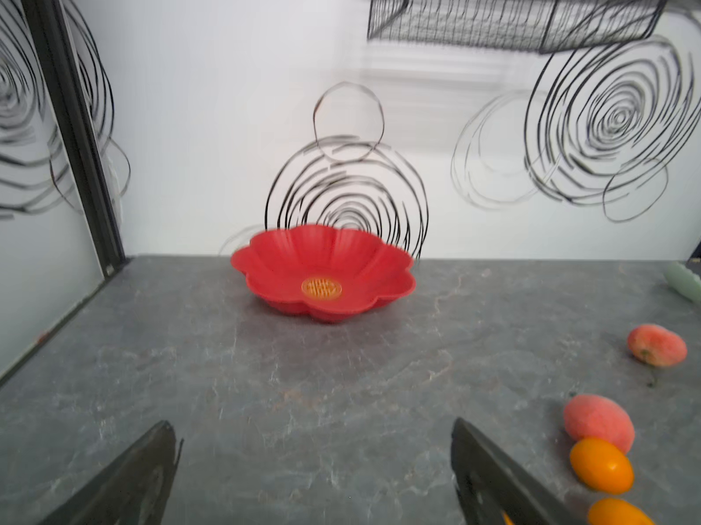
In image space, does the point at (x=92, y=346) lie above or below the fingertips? above
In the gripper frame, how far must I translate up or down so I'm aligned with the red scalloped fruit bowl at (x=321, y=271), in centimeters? 14.0 centimeters down
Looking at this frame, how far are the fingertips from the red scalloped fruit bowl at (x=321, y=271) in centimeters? about 39.1 centimeters
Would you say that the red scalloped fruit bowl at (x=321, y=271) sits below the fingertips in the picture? no
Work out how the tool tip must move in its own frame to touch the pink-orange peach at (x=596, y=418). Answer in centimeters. 22.4 centimeters right, 11.9 centimeters down, 9.4 centimeters forward
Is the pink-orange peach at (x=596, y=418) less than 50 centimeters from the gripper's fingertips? yes
